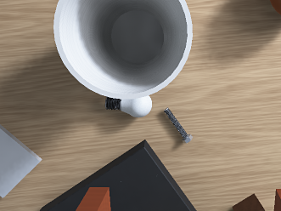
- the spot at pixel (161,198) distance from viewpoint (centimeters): 27.3
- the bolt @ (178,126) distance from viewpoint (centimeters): 27.2
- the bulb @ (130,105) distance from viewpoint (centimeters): 25.4
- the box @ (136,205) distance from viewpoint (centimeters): 27.5
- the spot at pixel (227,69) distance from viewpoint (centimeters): 26.3
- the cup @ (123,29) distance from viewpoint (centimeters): 25.8
